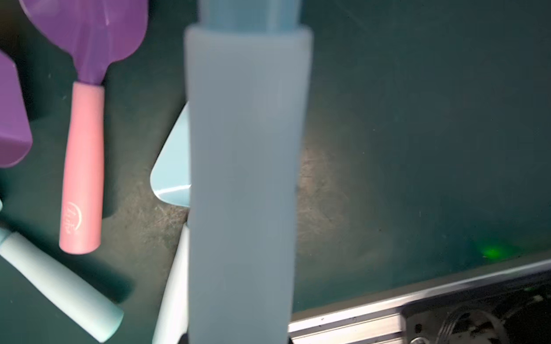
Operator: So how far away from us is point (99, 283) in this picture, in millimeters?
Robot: 219 millimeters
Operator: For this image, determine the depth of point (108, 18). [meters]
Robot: 0.157 meters
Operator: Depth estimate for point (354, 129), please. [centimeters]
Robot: 21.4 centimeters
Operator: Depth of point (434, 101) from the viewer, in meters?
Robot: 0.217 meters
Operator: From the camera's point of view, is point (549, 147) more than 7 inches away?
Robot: yes
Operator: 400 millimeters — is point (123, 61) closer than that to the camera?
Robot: yes
